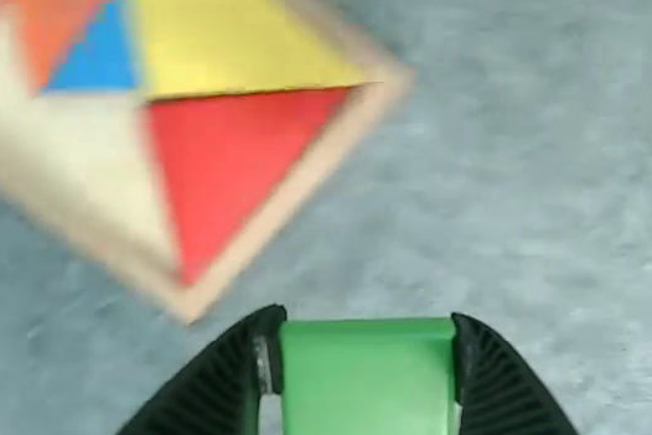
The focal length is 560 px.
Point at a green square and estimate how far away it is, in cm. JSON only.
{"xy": [367, 398], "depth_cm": 11.1}
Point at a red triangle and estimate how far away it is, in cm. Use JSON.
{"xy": [224, 148], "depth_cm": 18.9}
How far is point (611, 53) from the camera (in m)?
0.19
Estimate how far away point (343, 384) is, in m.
0.11
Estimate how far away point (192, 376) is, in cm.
9.8
